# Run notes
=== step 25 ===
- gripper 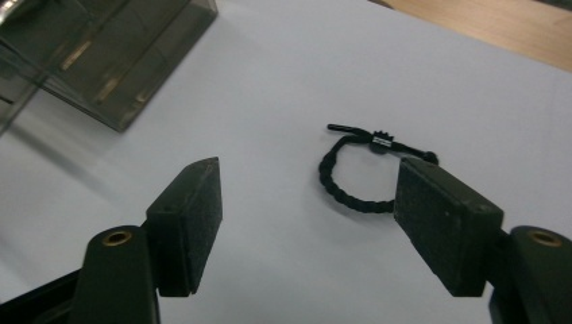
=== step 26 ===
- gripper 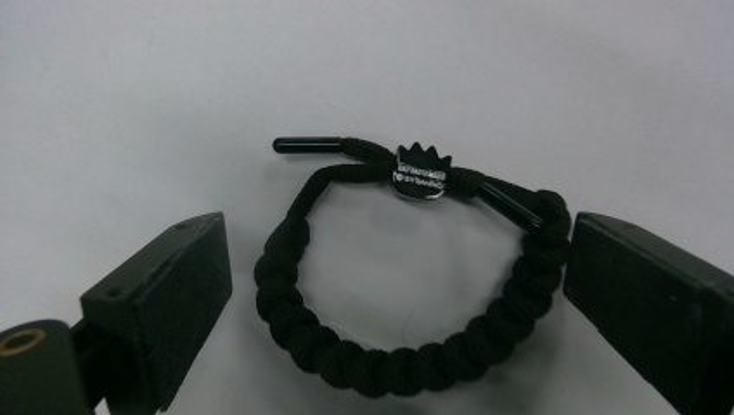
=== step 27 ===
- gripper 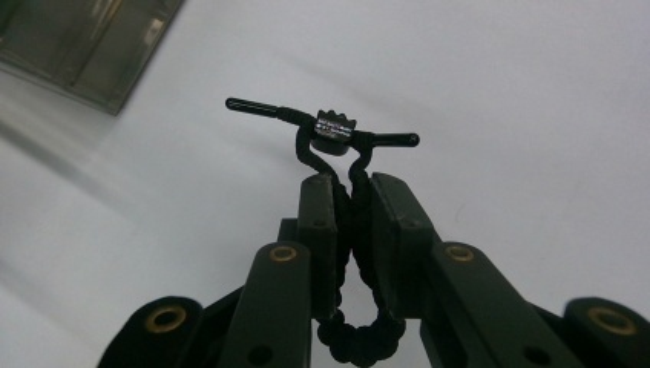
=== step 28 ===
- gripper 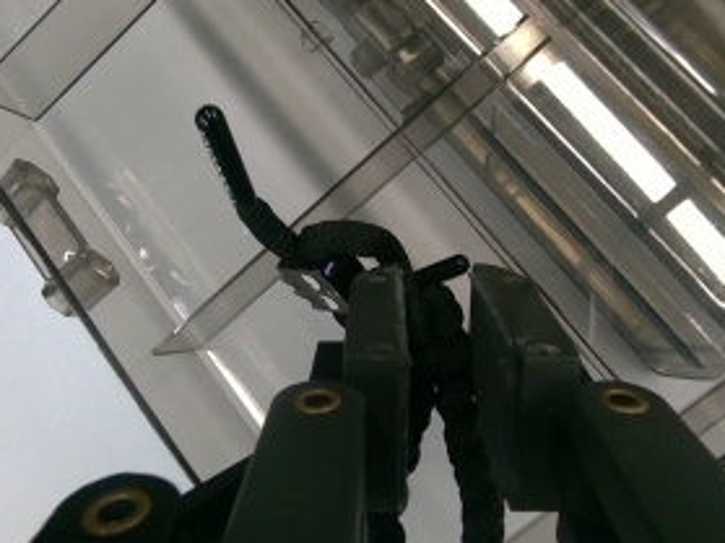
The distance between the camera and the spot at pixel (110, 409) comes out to 20 cm.
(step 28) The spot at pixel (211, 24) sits 21 cm from the camera.
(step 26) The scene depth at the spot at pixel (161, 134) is 11 cm.
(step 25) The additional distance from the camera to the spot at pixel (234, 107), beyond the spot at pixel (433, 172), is 14 cm.
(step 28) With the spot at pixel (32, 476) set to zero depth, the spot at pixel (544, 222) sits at -3 cm.
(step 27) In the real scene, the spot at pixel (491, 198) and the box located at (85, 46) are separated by 20 cm, point to point.
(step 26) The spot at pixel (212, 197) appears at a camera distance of 11 cm.
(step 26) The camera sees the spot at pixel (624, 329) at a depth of 7 cm.
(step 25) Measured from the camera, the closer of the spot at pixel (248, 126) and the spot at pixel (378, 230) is the spot at pixel (378, 230).
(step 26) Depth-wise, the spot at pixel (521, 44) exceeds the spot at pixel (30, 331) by 5 cm.
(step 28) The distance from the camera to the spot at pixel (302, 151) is 20 cm.
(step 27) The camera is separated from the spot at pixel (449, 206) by 17 cm.
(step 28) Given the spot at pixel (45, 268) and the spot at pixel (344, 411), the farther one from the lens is the spot at pixel (45, 268).
